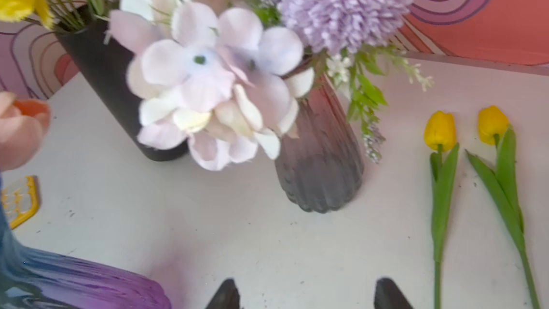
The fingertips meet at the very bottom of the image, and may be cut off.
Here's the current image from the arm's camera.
**Question:** Tell me the gap between the fingertips and the grey-purple ribbed vase at (319, 169). Reply in plain English.
**Answer:** It's 0.247m.

